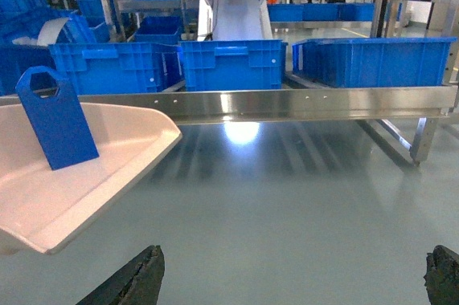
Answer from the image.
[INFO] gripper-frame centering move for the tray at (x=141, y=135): Left by 5.8 inches and down by 2.4 inches
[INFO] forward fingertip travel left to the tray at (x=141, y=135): 10.1 inches
